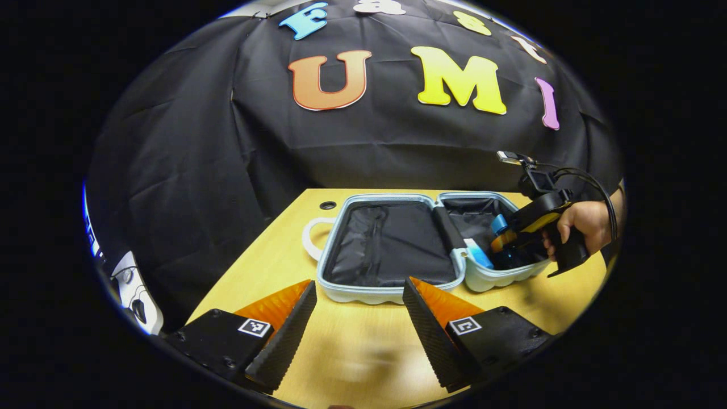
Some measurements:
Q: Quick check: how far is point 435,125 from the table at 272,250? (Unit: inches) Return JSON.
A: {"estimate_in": 24.5}
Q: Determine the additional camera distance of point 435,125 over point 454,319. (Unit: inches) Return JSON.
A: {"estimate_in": 17.0}
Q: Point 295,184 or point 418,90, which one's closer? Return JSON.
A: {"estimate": "point 418,90"}
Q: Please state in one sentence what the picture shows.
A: The picture shows an open case on a wooden table, with a hand-held gripper reaching into its right side and another gripper's jaws in the foreground.
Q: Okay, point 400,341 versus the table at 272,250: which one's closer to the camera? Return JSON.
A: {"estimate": "point 400,341"}
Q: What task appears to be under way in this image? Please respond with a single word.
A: Packing
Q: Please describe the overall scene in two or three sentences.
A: A wide-angle camera looks over a pair of black and orange gripper jaws towards a light wooden table, on which an open case with a dark lining rests. On the right, a person's hand holds a second gripper that reaches into the case. Behind the table hangs a black cloth decorated with large colourful letters.
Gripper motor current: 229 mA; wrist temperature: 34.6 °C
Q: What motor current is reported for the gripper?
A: The reported gripper motor current is 229 mA.
